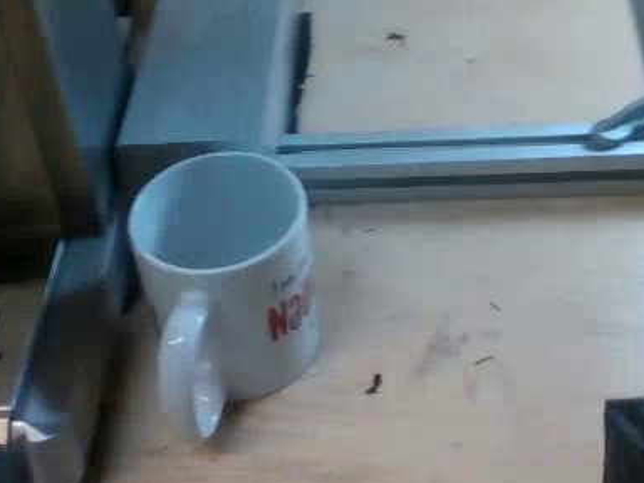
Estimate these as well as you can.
Q1. If the camera were level and pointing due south, would the handle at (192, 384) be toward the west or east?
A1. east

Q2. If you scatter-plot the objects' pixel coordinates on matplotlib's default y-up axes without inverting them, which of the handle or the white mug is plotted higher?
A2. the handle

Q3. If the camera pans steadily, which direction, right or left, keeps the handle in view the longest?
A3. left

